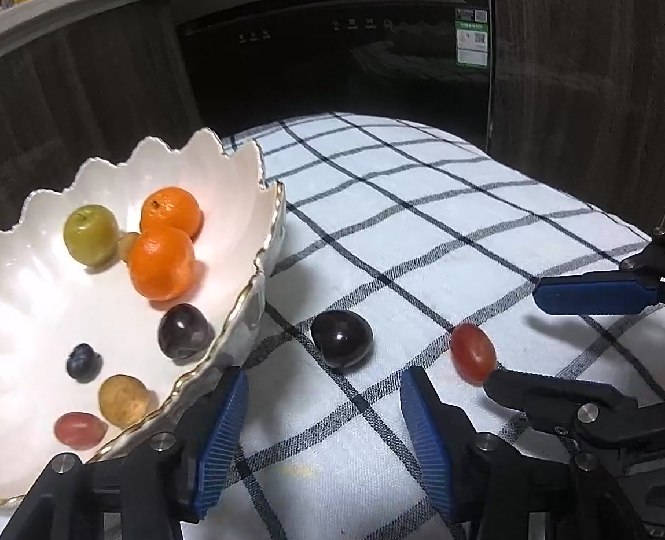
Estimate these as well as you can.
Checking the point at (x=480, y=99) against the point at (x=129, y=388), the farther from the camera turns out to be the point at (x=480, y=99).
From the camera, the point at (x=134, y=169) is more distant than the point at (x=211, y=468) by 7.2 inches.
The depth of the point at (x=304, y=253) is 8.9 inches.
The camera depth at the point at (x=440, y=293) is 7.3 inches.
